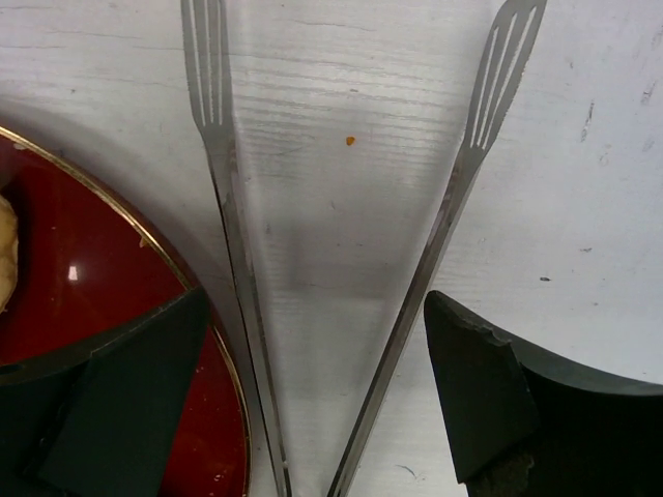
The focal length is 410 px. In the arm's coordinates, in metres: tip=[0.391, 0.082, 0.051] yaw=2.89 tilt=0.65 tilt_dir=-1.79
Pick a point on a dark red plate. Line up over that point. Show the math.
Dark red plate: pixel (95, 266)
Where the gripper would land: (320, 271)
Offset right in the picture ≈ -0.102 m
Offset up in the picture ≈ 0.002 m
Picture right, in the arm's axes = (cos(yaw), sin(yaw)) = (cos(2.89), sin(2.89)) = (-0.969, 0.249)
Picture up, in the arm's axes = (-sin(yaw), cos(yaw)) = (-0.249, -0.969)
Move = offset right · picture right + offset up · picture up = -0.102 · (-0.969, 0.249) + 0.002 · (-0.249, -0.969) = (0.098, -0.027) m
Goal = tip + move = (0.391, 0.082) + (0.098, -0.027) = (0.489, 0.055) m
Distance to move = √(0.098² + (-0.027)²) = 0.102 m
Lined up before the move (within 0.02 m)? 0.102 ≥ 0.02, so no
